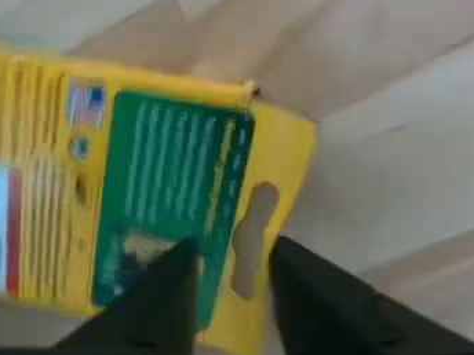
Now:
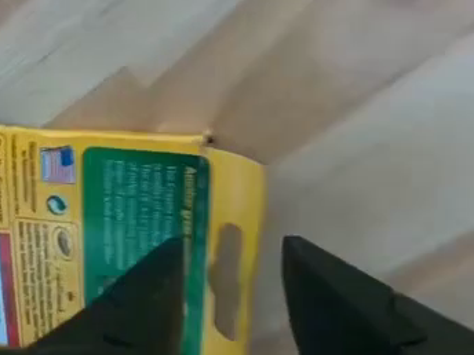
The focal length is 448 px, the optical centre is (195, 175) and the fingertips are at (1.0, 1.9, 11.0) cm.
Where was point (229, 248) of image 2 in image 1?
[261, 208]
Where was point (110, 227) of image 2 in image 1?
[135, 177]
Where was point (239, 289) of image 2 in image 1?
[262, 251]
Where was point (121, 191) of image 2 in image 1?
[153, 140]
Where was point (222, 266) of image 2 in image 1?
[249, 227]
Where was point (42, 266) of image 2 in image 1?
[54, 210]
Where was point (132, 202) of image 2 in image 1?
[163, 153]
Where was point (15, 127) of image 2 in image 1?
[42, 55]
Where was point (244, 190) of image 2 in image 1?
[287, 149]
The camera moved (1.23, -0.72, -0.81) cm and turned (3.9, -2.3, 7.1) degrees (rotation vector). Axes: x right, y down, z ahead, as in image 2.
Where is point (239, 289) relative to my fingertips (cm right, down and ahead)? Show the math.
Match in image 1: (262, 251)
Lens distortion: small
With the camera's turn undone = (262, 251) rotated by (-3.9, 2.3, -7.1) degrees = (293, 273)
Disparity in x = 293 − 239 = 54 px
Pixels from centre = 293 − 195 = 98 px
Depth = (focal length × move right − pixels from centre × move ahead) / disparity = (448 × 1.23 − 98 × (-0.81)) / 54 = (551.04 − (-79.38)) / 54 = 630.42 / 54 = 11.7 cm
Right of the camera = (x − centre x) × depth / focal length = (239 − 195) × 11.7 / 448 = 1.1 cm
Down from the camera = (y − centre y) × depth / focal length = (289 − 175) × 11.7 / 448 = 3.0 cm
Offset = (right, down, depth) − fingertips = (1.1, 3.0, 11.7) − (1.0, 1.9, 11.0) = (0.1, 1.1, 0.7) cm
Would the fingertips close on that exact spot? maybe
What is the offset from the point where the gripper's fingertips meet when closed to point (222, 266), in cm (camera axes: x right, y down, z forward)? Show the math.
Match in image 1: (249, 227)
Lens distortion: small
With the camera's turn undone = (249, 227) rotated by (-3.9, 2.3, -7.1) degrees = (276, 250)
Disparity in x = 276 − 222 = 54 px
Pixels from centre = 276 − 195 = 81 px
Depth = (focal length × move right − pixels from centre × move ahead) / disparity = (448 × 1.23 − 81 × (-0.81)) / 54 = (551.04 − (-65.61)) / 54 = 616.65 / 54 = 11.4 cm
Right of the camera = (x − centre x) × depth / focal length = (222 − 195) × 11.4 / 448 = 0.7 cm
Down from the camera = (y − centre y) × depth / focal length = (266 − 175) × 11.4 / 448 = 2.3 cm
Offset = (right, down, depth) − fingertips = (0.7, 2.3, 11.4) − (1.0, 1.9, 11.0) = (-0.3, 0.4, 0.4) cm
Would the fingertips close on that exact spot? yes
